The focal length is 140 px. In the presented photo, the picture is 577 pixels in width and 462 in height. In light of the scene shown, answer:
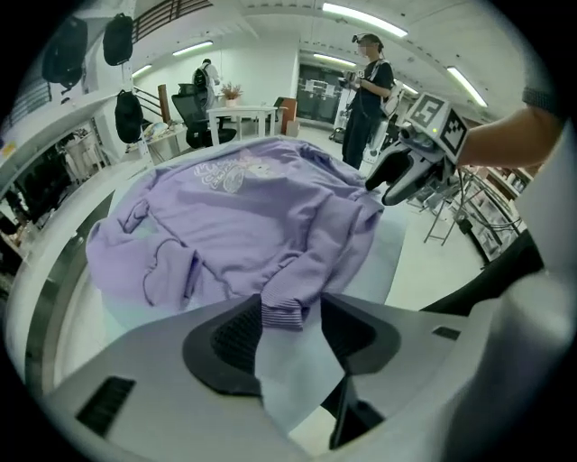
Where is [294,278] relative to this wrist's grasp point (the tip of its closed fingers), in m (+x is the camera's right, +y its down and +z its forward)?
(-0.003, -0.003, 0.027)

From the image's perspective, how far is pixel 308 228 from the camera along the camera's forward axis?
173 millimetres

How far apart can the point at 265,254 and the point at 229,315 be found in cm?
10.1

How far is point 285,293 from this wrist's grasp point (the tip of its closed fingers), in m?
0.02

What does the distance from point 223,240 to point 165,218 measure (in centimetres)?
11.1

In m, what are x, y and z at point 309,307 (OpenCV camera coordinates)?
(0.021, 0.079, 0.126)

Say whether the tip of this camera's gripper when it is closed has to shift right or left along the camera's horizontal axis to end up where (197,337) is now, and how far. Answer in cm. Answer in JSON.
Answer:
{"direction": "left", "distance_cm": 4.3}

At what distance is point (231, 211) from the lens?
200 millimetres

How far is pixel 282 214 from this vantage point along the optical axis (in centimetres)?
19.3

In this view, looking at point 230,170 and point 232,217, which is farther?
point 230,170

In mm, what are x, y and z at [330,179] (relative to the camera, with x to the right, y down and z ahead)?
(93, -115, 289)

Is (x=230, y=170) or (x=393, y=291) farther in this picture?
(x=393, y=291)

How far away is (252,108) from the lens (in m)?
0.96

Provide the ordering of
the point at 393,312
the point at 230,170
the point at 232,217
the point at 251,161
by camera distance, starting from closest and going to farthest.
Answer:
1. the point at 393,312
2. the point at 232,217
3. the point at 230,170
4. the point at 251,161

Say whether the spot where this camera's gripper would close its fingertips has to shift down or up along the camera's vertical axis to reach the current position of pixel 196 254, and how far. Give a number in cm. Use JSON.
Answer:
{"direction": "up", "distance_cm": 2.5}

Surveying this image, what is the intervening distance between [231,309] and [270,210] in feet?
0.50

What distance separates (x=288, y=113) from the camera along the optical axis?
2829 mm

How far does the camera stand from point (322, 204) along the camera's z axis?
0.18m

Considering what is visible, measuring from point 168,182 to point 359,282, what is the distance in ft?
1.33

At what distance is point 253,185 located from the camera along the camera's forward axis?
0.23 meters

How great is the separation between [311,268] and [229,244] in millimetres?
104

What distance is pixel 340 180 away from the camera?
1.024 ft

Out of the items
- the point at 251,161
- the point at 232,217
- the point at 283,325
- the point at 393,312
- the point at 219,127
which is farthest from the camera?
the point at 219,127

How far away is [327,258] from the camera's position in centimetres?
14.7

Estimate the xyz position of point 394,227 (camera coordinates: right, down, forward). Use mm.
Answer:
(212, -5, 233)

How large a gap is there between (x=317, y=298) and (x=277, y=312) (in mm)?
45

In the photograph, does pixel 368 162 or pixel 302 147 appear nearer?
pixel 302 147
